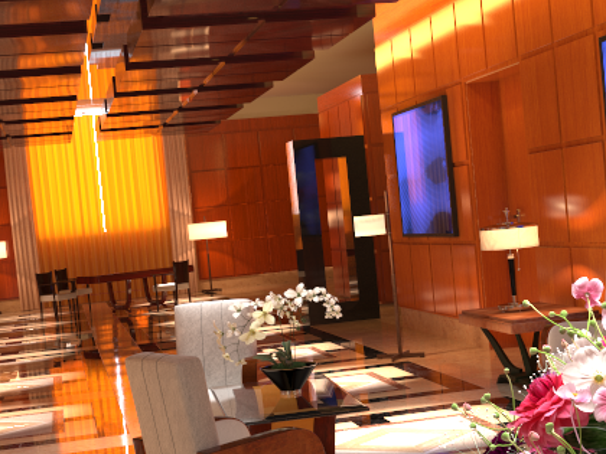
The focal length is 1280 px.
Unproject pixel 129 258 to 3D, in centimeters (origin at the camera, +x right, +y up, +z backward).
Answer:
(-379, -70, -2808)

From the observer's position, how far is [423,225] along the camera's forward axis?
46.3 feet

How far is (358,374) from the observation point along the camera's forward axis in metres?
11.7

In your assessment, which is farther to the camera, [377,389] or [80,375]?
[80,375]

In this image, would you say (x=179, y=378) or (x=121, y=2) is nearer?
(x=179, y=378)

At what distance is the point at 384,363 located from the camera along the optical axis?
12248 mm

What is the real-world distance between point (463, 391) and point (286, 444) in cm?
481

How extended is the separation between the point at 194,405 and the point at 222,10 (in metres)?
6.16

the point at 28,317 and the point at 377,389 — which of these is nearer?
the point at 377,389

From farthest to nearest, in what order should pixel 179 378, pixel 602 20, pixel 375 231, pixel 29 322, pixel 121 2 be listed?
1. pixel 29 322
2. pixel 121 2
3. pixel 375 231
4. pixel 602 20
5. pixel 179 378

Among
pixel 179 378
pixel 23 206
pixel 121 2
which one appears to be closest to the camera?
pixel 179 378

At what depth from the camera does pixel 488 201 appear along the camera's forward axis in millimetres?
12560

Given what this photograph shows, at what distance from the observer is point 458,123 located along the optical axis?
502 inches

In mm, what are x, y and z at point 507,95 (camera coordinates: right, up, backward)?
(1980, 1271, -12364)

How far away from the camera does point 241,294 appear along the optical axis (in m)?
25.8

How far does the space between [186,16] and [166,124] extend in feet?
38.0

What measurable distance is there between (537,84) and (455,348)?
343 centimetres

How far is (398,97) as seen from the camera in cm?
1480

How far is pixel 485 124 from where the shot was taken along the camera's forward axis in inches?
494

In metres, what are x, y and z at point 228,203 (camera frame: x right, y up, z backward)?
(-1.65, 0.51, -28.62)

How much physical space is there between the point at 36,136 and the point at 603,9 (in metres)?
15.1

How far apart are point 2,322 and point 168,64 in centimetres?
1121

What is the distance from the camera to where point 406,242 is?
15152 millimetres
